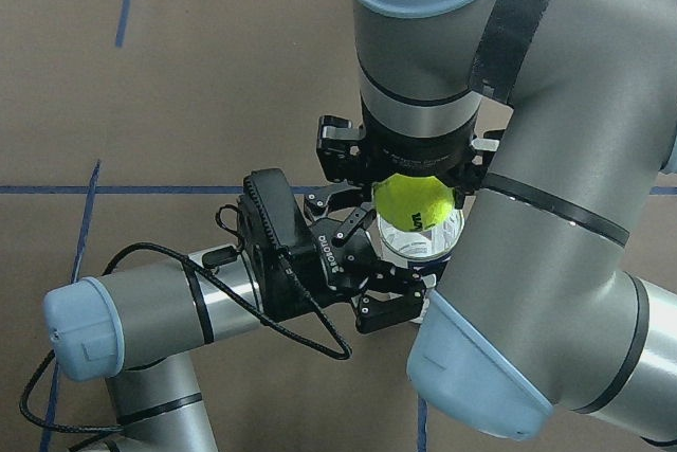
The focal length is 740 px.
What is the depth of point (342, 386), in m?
0.814
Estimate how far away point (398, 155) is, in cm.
46.7
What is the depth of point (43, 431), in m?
0.791
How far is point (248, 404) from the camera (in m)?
0.802
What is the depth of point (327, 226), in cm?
65.4
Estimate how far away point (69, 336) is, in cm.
53.7
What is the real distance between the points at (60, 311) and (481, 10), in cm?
39.2
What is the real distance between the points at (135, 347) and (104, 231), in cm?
36.9
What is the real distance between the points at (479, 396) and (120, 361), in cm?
34.7
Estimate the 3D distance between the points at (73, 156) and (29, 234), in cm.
11.1
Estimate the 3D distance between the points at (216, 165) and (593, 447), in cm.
55.3
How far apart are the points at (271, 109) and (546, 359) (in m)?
0.705
